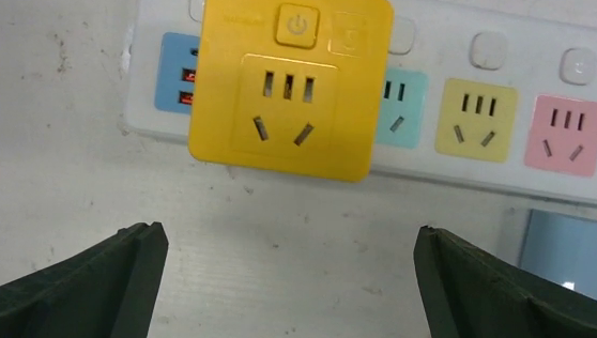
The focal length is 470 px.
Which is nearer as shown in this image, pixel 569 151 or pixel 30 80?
pixel 569 151

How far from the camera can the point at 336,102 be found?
14.6 centimetres

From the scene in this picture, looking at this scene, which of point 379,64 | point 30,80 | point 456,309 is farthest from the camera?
point 30,80

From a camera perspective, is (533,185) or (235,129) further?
(533,185)

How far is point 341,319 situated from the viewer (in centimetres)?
24.4

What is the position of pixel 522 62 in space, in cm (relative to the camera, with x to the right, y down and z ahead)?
(10.0, -4.7, 20.6)

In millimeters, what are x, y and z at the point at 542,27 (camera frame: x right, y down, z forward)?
(108, -63, 205)

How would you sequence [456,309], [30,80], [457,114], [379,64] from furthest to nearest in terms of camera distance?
[30,80] → [457,114] → [379,64] → [456,309]

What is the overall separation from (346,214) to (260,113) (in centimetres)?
10.9

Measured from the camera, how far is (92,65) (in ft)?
0.760

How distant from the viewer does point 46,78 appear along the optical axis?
0.232m

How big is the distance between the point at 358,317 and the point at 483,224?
81mm

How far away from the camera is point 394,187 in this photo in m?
0.240

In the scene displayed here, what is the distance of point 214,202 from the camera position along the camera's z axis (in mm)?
238

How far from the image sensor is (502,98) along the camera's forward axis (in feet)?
0.680

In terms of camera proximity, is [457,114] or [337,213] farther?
[337,213]

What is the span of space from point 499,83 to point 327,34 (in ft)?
0.335

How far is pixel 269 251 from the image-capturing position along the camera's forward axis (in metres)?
0.241

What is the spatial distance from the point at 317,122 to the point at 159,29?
0.320 ft

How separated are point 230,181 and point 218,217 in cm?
2.0

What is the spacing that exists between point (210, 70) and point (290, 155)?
36 mm

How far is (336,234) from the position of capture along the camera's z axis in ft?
0.791

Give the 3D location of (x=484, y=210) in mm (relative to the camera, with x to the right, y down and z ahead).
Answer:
(97, 22, 242)
